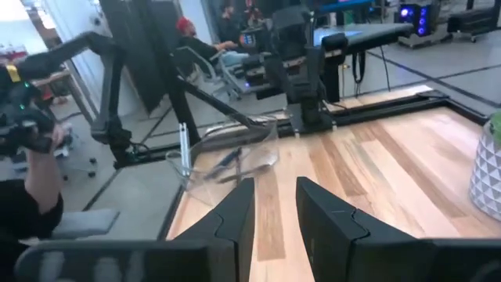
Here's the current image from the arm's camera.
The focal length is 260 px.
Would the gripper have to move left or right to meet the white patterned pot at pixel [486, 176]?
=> right
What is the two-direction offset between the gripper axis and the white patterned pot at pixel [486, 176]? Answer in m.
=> 0.339 metres right / 0.125 metres down
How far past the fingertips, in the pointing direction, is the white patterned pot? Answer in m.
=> 0.239 metres
